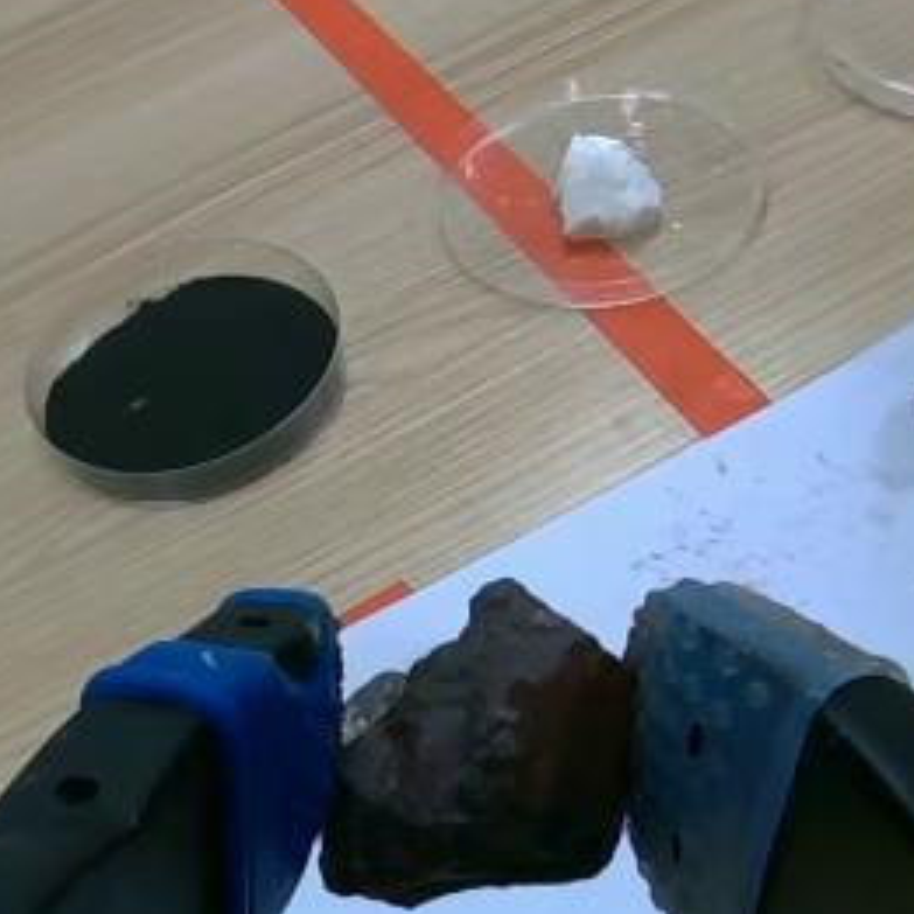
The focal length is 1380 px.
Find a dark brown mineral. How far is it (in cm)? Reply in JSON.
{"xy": [481, 782], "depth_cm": 13.7}
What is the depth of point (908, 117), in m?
0.388
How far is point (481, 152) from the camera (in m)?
0.414
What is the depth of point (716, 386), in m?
0.346
